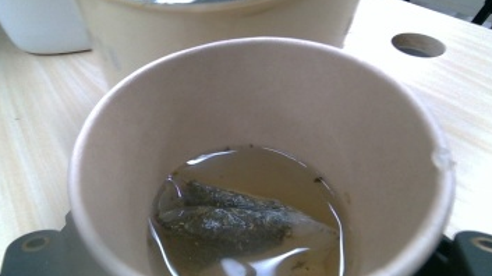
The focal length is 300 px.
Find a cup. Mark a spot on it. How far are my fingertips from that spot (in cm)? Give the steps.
Where the fingertips would meet: pixel (235, 177), depth ≈ 11.2 cm
Cup: pixel (278, 94), depth ≈ 11.1 cm
Ahead = object depth - fingertip depth = 11.1 - 11.2 = -0.1 cm
Right of the fingertips ≈ 1.6 cm
Down from the fingertips ≈ -3.1 cm
Total distance = √(ahead² + right² + down²) = √((-0.1)² + 1.6² + (-3.1)²) = 3.5 cm
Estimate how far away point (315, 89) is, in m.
0.099
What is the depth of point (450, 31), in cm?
32.6
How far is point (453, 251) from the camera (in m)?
0.064
